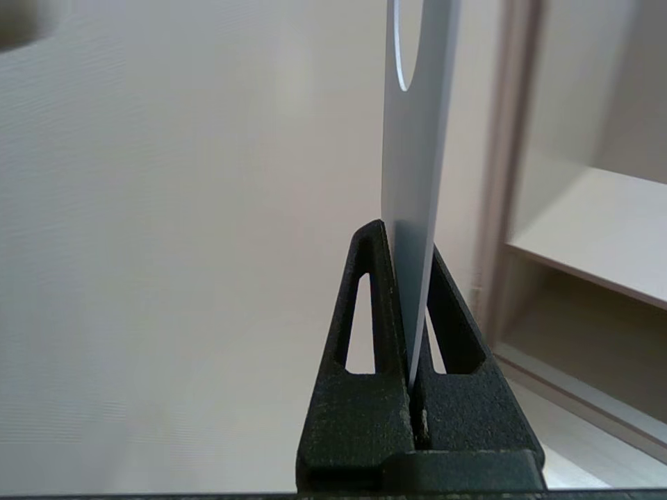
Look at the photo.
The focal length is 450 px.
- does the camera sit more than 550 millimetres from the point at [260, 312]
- no
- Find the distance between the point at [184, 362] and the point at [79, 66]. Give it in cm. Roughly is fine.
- 18 centimetres
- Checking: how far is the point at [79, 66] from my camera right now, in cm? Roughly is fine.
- 19 centimetres
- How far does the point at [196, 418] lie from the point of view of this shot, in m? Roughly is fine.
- 0.31 metres
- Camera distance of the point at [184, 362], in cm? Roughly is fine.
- 29 centimetres
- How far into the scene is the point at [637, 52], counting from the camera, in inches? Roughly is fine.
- 39 inches
